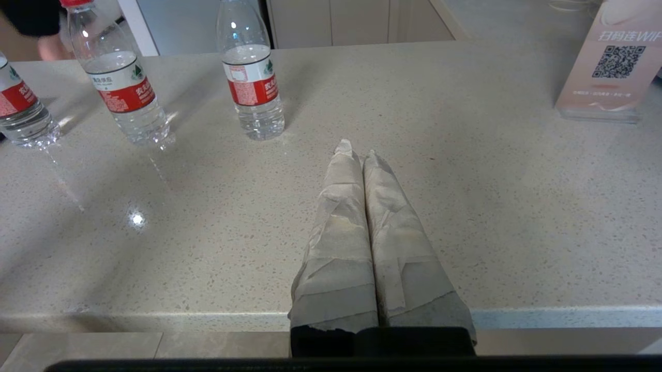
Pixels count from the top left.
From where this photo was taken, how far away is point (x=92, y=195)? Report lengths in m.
0.418
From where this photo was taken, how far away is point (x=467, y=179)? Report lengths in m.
0.401
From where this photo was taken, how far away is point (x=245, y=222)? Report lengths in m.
0.370
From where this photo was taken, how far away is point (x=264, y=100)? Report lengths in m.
0.437
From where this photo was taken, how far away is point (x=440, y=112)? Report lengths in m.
0.504
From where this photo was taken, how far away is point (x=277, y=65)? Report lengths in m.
0.658
